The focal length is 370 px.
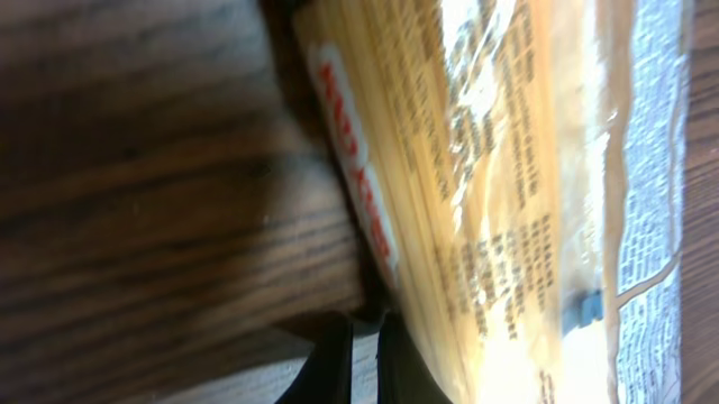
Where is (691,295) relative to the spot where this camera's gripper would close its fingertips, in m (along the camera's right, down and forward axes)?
(0.139, 0.005, 0.056)

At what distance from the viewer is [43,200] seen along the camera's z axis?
0.065 metres

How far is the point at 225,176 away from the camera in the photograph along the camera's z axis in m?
0.075

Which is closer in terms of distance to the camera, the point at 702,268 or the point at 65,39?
the point at 65,39

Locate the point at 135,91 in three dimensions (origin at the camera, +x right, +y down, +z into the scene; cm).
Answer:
(-4.1, -2.0, 6.6)

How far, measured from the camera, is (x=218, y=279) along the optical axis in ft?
0.264

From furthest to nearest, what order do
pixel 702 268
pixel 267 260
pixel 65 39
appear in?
1. pixel 702 268
2. pixel 267 260
3. pixel 65 39

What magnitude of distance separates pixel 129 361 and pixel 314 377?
0.151 ft

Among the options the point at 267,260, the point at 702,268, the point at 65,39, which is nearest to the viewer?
the point at 65,39

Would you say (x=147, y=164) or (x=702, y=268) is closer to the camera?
(x=147, y=164)

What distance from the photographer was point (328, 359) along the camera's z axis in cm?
6.8

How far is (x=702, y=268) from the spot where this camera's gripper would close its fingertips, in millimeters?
151

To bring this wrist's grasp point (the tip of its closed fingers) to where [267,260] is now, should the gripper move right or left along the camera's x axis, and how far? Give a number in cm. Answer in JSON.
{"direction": "left", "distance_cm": 2.0}

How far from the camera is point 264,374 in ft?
0.298

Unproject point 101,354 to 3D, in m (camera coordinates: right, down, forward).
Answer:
(-0.055, 0.032, 0.076)

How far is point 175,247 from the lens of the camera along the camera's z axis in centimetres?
7.5

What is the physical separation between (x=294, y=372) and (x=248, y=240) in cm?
3.9

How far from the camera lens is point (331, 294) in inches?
3.59

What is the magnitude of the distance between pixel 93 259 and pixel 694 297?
0.212 meters

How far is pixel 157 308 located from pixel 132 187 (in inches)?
1.04

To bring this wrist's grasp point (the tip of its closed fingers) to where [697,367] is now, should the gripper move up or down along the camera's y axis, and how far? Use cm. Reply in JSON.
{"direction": "down", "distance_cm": 4.4}

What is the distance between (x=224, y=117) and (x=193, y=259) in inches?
1.21

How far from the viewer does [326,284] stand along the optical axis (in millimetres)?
90

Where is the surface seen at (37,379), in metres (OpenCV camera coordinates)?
(-0.065, 0.036, 0.073)

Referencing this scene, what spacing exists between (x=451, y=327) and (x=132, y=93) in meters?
0.076

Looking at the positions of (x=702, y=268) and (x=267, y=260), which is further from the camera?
(x=702, y=268)

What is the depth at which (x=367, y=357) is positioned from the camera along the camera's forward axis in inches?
3.97
